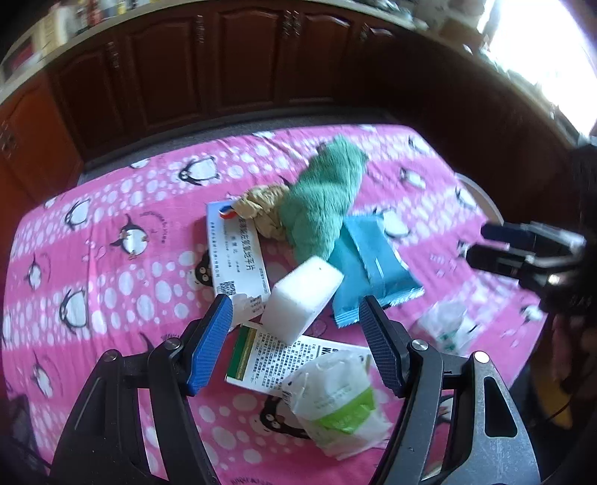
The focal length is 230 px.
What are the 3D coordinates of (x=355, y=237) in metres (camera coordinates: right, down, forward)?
(0.054, -0.006, 0.205)

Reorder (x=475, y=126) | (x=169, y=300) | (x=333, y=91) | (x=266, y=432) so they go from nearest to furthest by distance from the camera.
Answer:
(x=266, y=432)
(x=169, y=300)
(x=475, y=126)
(x=333, y=91)

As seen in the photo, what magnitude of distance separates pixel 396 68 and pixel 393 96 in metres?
0.22

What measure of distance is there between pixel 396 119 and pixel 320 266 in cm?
163.3

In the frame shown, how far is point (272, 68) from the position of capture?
3.007 feet

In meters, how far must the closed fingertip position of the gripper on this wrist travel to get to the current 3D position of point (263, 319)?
0.04

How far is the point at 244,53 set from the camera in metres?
0.79

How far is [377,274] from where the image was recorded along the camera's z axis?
0.584ft

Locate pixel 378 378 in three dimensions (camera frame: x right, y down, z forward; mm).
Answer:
(74, 119, 170)

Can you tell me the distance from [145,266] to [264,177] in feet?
0.55

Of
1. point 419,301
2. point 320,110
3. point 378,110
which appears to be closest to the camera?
point 419,301

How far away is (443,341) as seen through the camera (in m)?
0.16

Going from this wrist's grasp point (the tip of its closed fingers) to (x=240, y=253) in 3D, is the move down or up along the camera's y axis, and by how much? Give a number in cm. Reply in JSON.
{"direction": "up", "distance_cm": 2.7}

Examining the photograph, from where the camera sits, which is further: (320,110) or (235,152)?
(320,110)

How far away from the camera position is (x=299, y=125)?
4.012ft

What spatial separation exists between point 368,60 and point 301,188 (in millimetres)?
1404

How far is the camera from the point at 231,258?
192 mm

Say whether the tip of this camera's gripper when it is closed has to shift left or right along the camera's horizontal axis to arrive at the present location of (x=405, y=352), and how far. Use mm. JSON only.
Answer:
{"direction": "right", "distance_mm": 39}

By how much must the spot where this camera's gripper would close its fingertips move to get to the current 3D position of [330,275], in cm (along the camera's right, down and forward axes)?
(2.6, -1.2, 3.8)

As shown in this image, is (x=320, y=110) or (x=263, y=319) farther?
(x=320, y=110)

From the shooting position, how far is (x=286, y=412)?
0.490ft

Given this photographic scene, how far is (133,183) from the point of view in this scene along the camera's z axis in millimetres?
240

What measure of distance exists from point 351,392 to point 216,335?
0.304ft

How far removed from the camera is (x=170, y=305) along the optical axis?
0.18 meters

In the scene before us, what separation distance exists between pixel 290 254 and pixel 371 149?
0.23 metres

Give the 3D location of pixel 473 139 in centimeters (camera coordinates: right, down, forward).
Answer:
(95.2, -55.9, 85.7)

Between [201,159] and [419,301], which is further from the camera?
[201,159]
